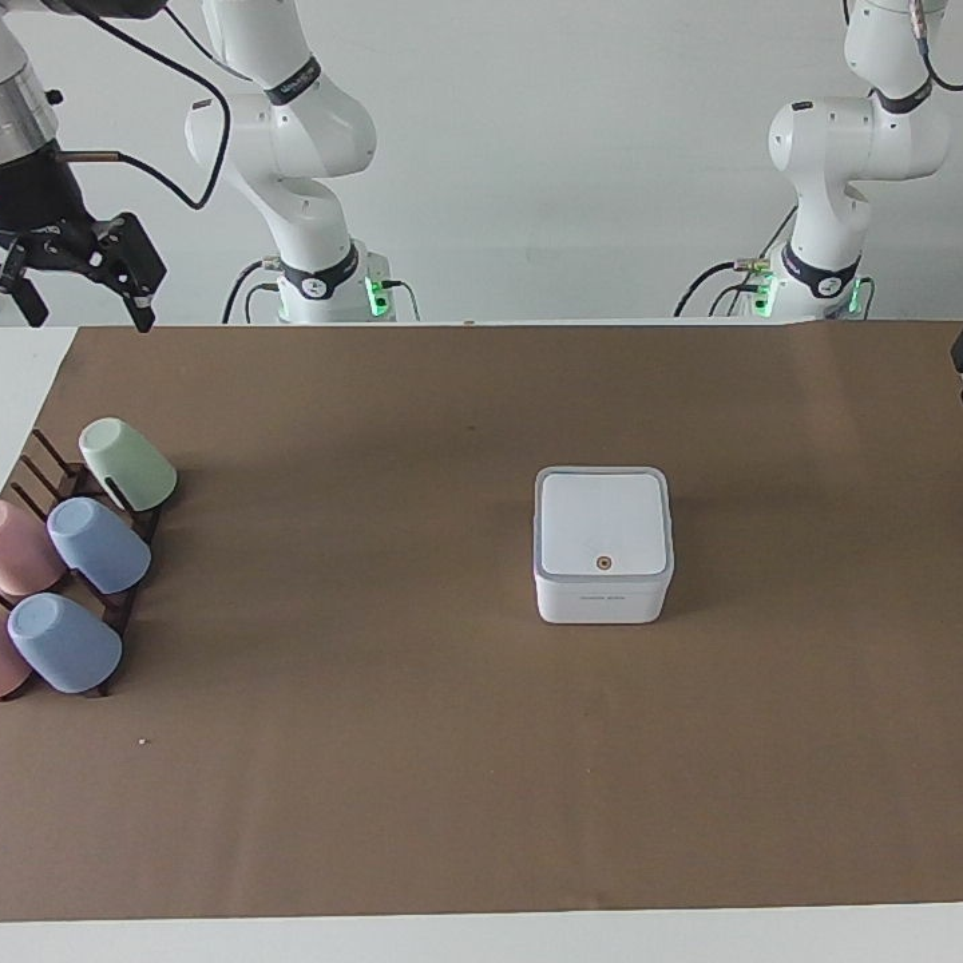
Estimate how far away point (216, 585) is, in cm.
97.6
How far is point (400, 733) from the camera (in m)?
0.877
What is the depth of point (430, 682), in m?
0.912
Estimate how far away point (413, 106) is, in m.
1.615
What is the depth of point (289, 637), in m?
0.939
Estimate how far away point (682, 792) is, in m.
0.845
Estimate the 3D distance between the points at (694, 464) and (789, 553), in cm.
17.4
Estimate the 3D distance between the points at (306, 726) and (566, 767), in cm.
28.1
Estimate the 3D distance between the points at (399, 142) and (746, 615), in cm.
124.7
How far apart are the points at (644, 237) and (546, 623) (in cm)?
121.3
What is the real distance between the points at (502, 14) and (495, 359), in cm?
72.2
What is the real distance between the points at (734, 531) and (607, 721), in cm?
29.8
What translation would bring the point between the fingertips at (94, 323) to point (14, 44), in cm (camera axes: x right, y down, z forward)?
4.9, -14.6, -17.0
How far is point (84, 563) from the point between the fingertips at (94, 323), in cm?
32.6
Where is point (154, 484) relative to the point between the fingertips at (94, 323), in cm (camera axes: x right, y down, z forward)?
-10.7, 13.9, 30.5
